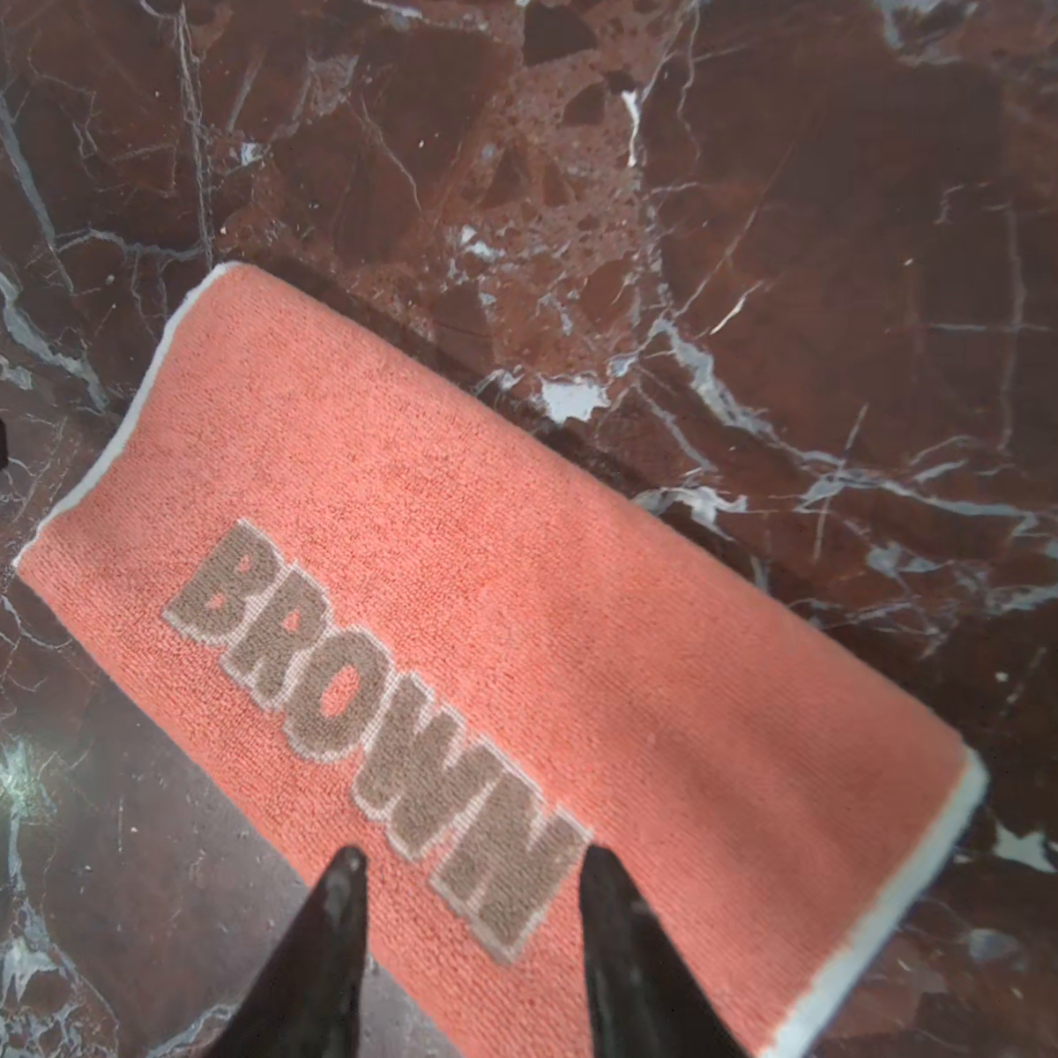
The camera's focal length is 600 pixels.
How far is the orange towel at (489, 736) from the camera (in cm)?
17.3
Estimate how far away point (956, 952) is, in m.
0.144
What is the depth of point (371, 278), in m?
0.224
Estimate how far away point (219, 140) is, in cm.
25.4
